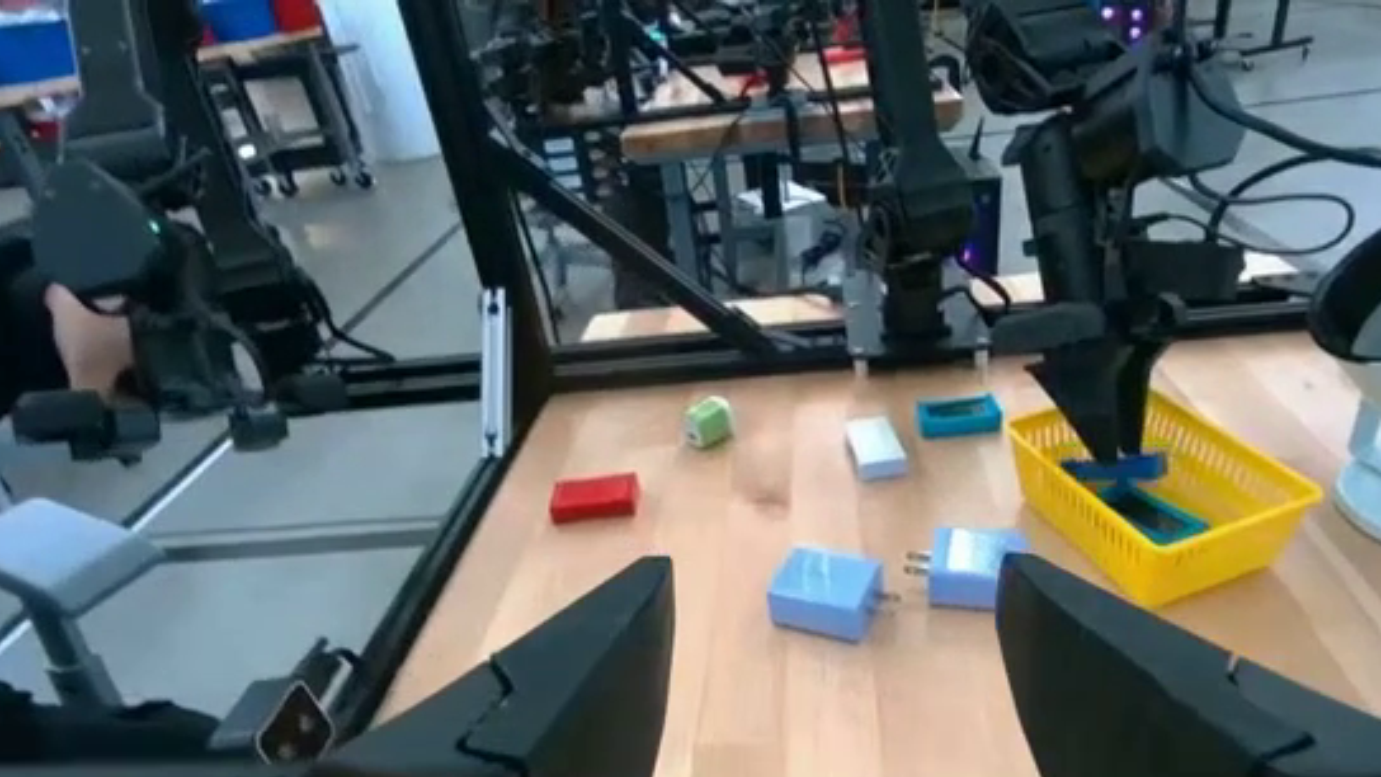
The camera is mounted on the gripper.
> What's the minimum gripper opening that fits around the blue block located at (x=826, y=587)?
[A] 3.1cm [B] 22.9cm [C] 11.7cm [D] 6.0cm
[D] 6.0cm
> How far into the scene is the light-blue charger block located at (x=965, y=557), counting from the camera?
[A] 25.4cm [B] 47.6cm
[B] 47.6cm
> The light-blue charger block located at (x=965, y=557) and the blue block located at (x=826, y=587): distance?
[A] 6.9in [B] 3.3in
[B] 3.3in
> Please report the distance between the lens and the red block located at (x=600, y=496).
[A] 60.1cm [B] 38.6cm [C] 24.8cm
[A] 60.1cm
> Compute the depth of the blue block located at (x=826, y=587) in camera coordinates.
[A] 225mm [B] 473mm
[B] 473mm
